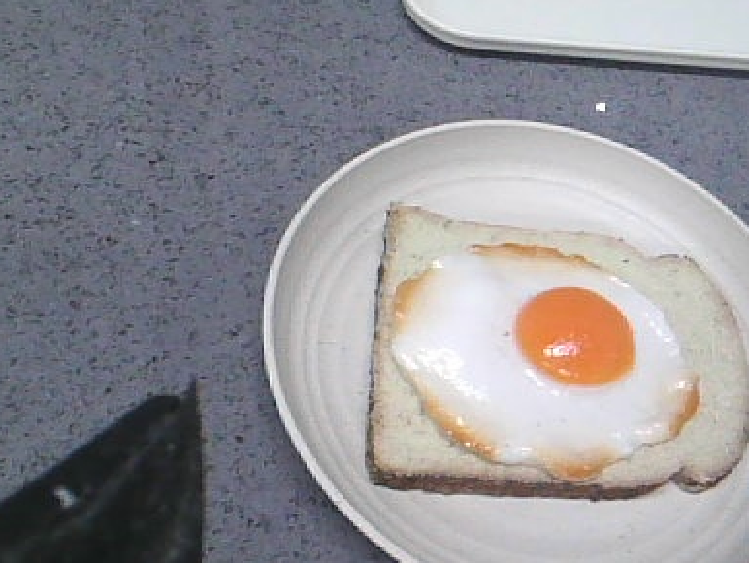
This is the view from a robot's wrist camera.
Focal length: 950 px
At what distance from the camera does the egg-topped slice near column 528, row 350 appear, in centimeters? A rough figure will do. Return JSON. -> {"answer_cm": 32}
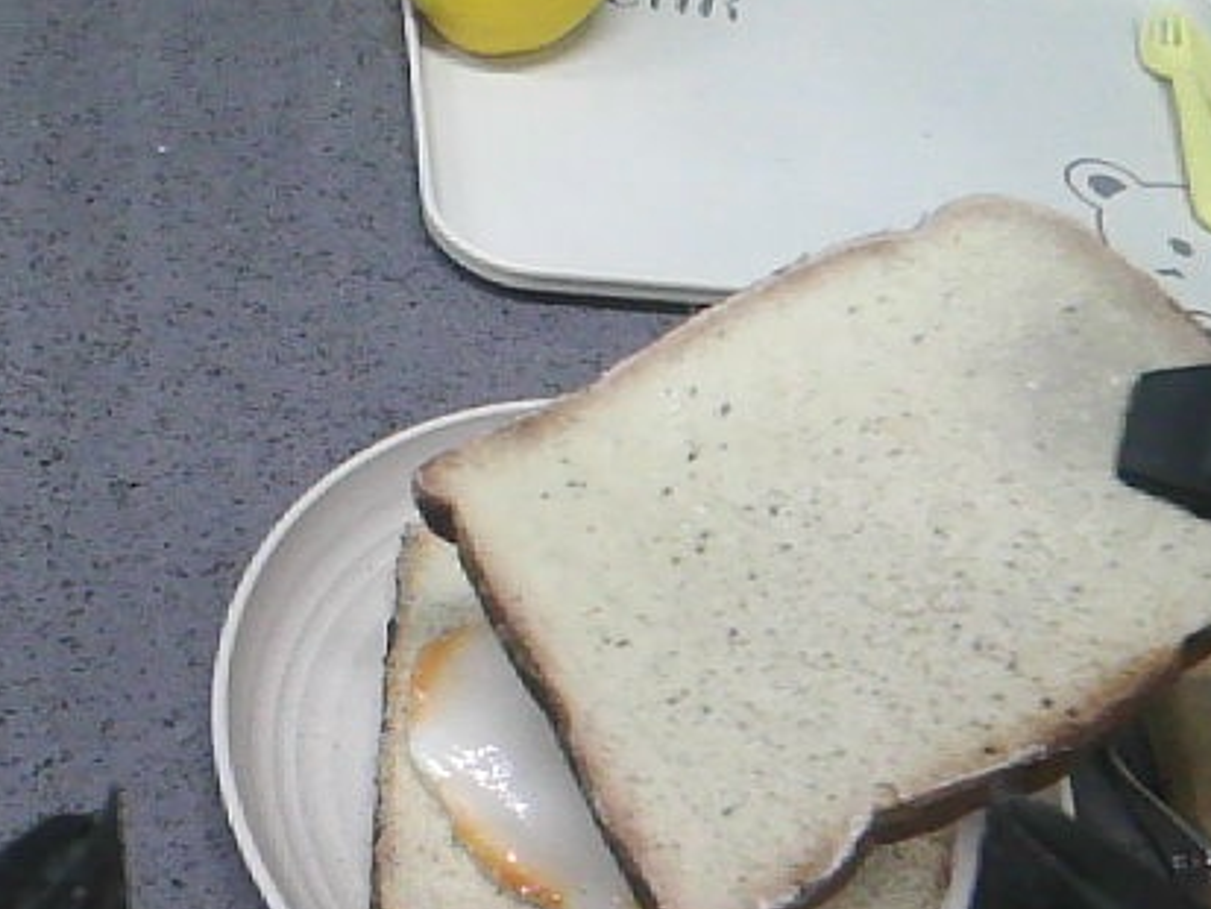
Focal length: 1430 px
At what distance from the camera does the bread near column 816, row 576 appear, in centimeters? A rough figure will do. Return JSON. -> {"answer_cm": 24}
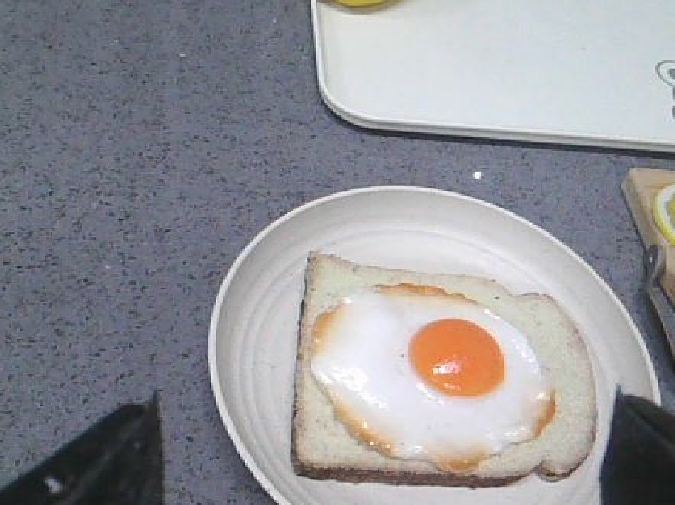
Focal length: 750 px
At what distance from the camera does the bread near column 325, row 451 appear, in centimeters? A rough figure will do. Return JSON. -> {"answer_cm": 29}
